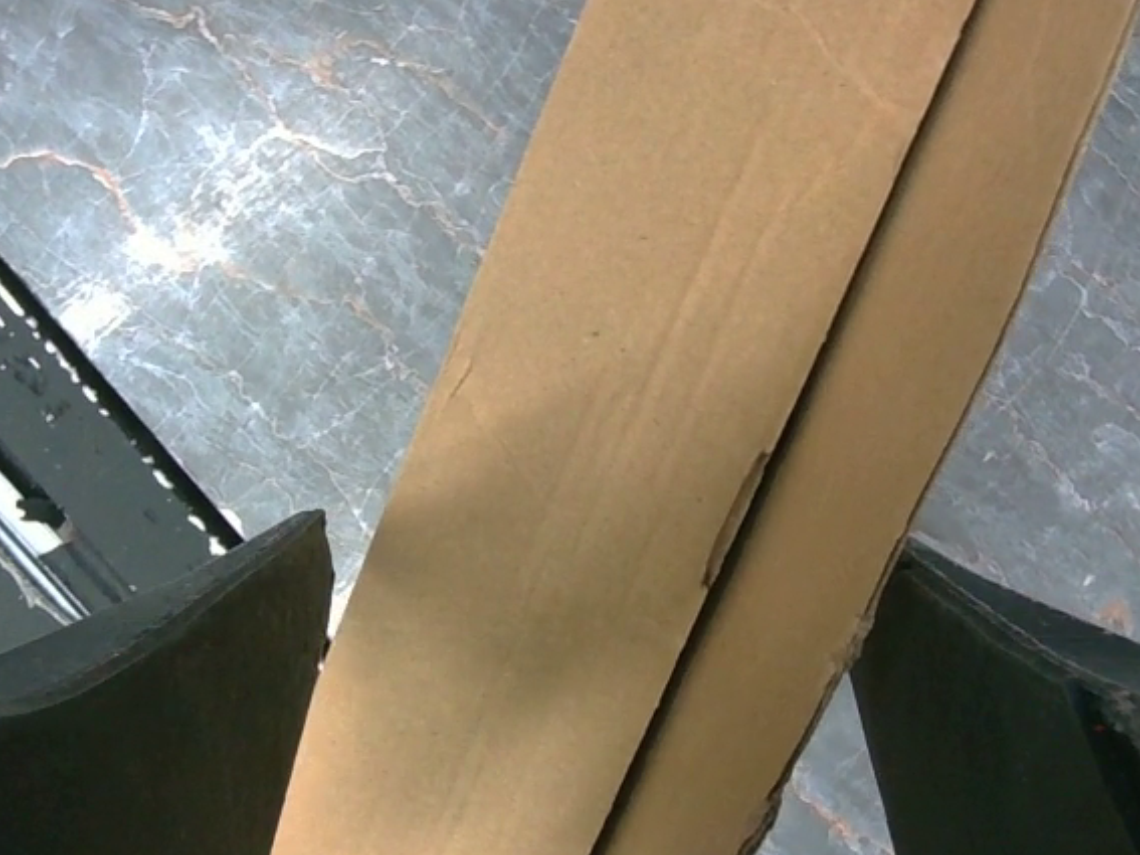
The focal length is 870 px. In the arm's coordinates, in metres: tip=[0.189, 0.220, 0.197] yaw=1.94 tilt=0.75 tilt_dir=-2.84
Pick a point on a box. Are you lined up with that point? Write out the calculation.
Box: at (578, 682)
Where the gripper would land, going straight down: (578, 523)
Error right in the picture ≈ 0.000 m
Error up in the picture ≈ -0.029 m
Picture right, in the arm's axes = (cos(yaw), sin(yaw)) = (cos(1.94), sin(1.94)) = (-0.361, 0.933)
Picture up, in the arm's axes = (-sin(yaw), cos(yaw)) = (-0.933, -0.361)
Move = error right × picture right + error up × picture up = 0.000 × (-0.361, 0.933) + (-0.029) × (-0.933, -0.361) = (0.027, 0.010) m
New position = tip + move = (0.189, 0.220) + (0.027, 0.010) = (0.216, 0.230) m
Length of the move = √(0.027² + 0.010²) = 0.029 m
Lined up (within 0.02 m)? 0.029 ≥ 0.02, so no
